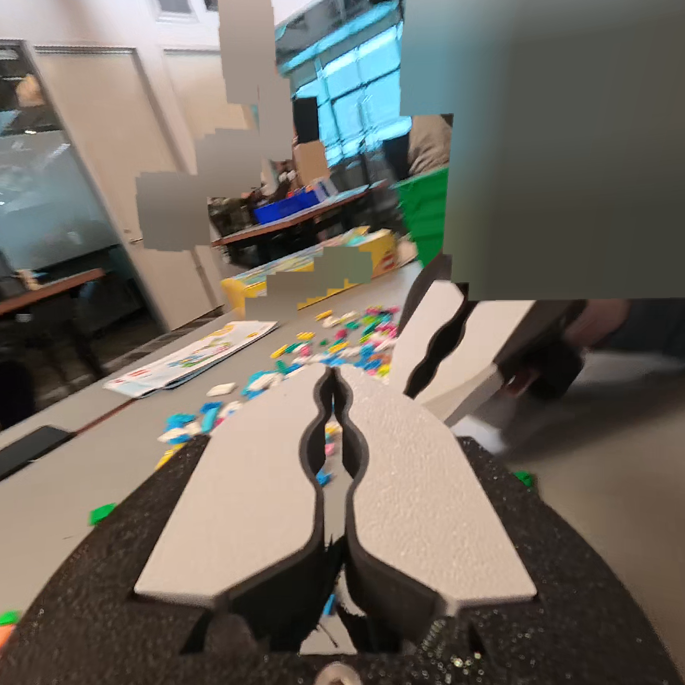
The camera depth at the spot at pixel (537, 333) is 18.9 cm.
The estimated depth of the spot at pixel (189, 296) from the camera is 449.8 cm.
Looking at the spot at pixel (121, 140) and the spot at pixel (682, 387), the one further back is the spot at pixel (121, 140).
In this photo, of the spot at pixel (69, 488) and the spot at pixel (77, 44), the more distant one is the spot at pixel (77, 44).
Measured point to point, the spot at pixel (537, 333) and the spot at pixel (682, 387) are 12.9 cm apart.
The actual distance between the spot at pixel (189, 296) and the spot at pixel (69, 488) is close to 442.1 cm.
